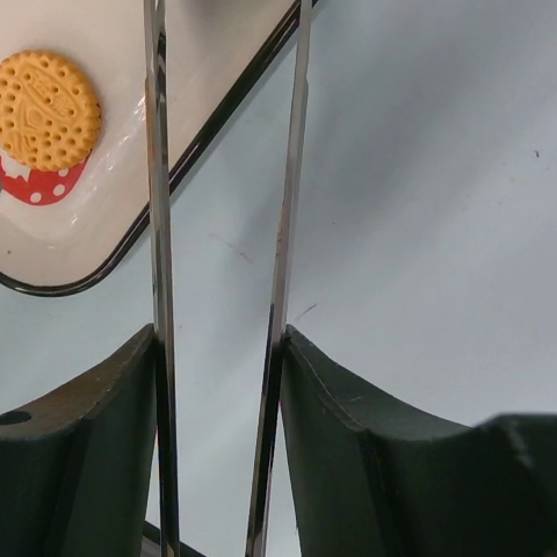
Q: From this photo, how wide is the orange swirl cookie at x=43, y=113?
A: 0.047 m
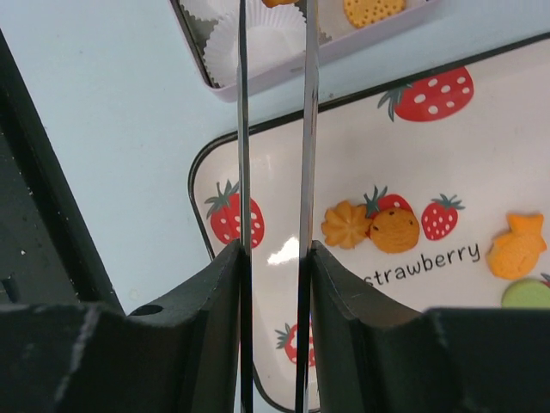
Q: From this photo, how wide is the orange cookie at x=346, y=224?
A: 0.037 m
